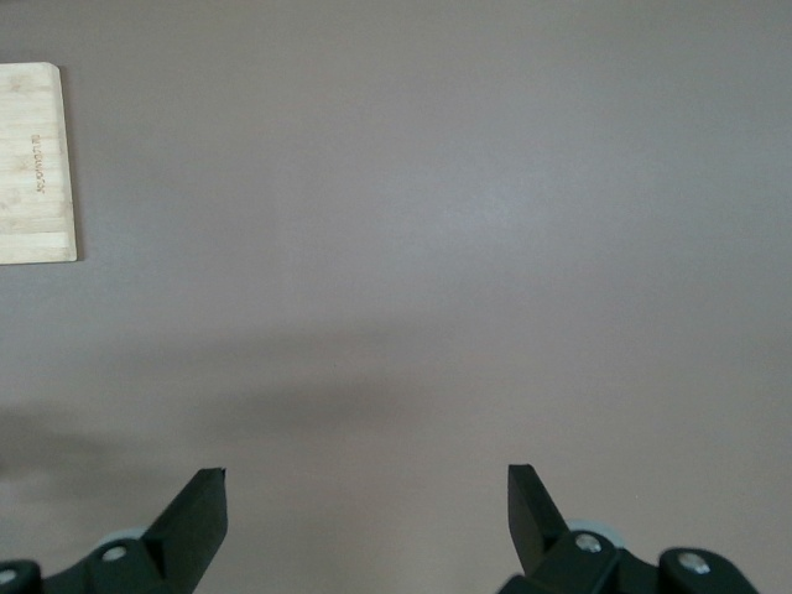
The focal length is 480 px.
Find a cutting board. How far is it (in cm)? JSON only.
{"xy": [37, 213], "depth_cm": 58.3}
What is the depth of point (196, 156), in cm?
58.7
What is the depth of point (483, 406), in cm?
60.4
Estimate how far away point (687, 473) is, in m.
0.604
